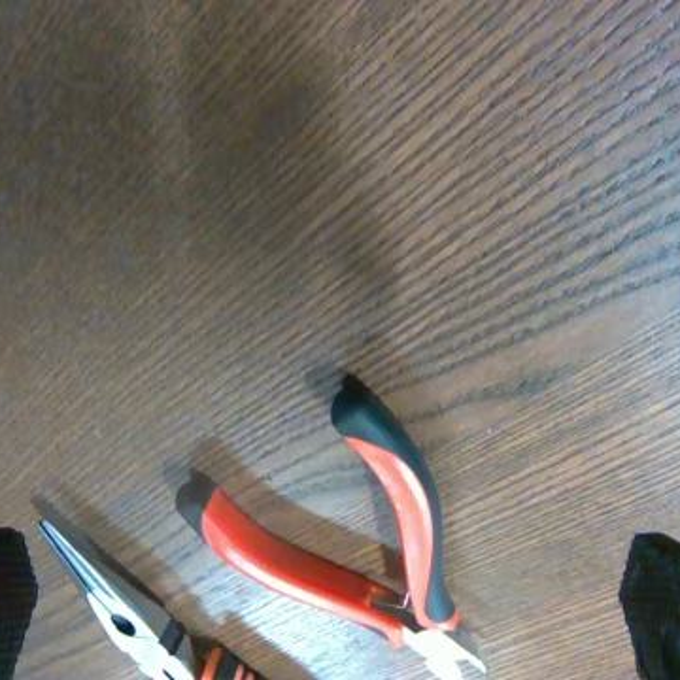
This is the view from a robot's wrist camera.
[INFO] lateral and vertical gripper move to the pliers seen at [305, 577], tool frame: Left 0.7 cm, down 7.2 cm
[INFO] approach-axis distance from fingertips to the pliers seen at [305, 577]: 6.7 cm
